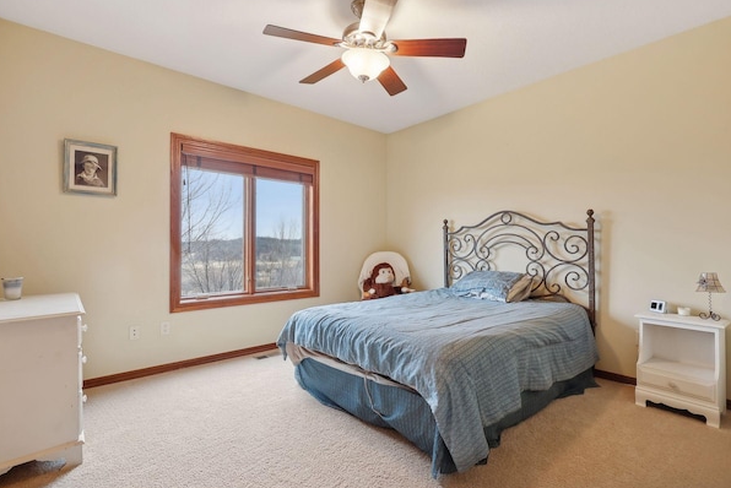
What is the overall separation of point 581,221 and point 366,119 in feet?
8.45

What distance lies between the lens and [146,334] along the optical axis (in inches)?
117

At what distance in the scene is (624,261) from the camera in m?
2.87

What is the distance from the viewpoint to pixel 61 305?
6.43 ft

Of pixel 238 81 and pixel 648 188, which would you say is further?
pixel 238 81

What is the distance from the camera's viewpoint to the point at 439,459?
65.6 inches

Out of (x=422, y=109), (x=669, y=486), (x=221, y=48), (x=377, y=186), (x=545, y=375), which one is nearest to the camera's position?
(x=669, y=486)

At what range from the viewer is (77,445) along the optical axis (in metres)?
1.80

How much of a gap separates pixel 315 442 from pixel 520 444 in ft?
3.71

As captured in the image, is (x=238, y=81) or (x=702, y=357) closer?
(x=702, y=357)

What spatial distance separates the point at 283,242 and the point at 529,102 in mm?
2882

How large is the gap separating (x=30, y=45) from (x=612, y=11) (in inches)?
157

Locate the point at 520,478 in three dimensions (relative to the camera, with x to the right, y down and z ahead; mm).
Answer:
(724, 1098, 1701)

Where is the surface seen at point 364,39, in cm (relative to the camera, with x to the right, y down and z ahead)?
(-1, -125, 217)

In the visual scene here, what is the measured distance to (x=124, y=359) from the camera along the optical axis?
285 centimetres

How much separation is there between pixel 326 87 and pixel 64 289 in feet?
9.02

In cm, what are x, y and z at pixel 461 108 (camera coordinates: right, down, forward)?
(106, -151, 395)

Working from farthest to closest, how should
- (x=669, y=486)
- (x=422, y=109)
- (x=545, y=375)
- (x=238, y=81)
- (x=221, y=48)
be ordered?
(x=422, y=109) > (x=238, y=81) > (x=221, y=48) > (x=545, y=375) > (x=669, y=486)

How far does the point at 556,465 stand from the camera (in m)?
1.80

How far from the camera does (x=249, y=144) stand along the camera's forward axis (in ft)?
11.7

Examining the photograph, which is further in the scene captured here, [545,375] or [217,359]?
[217,359]

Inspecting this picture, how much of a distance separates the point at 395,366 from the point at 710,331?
2.04 meters

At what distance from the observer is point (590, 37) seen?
8.60 ft
